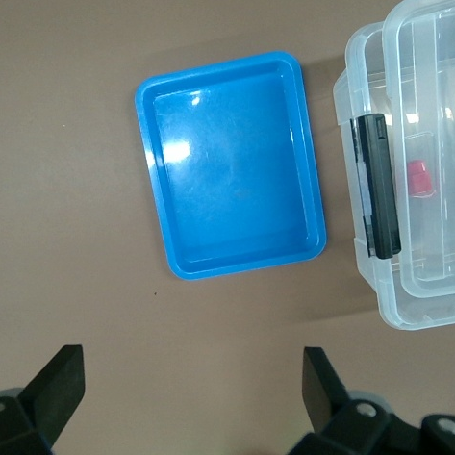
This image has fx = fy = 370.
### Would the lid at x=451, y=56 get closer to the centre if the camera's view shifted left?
no

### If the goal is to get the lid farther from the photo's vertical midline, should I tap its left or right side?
left

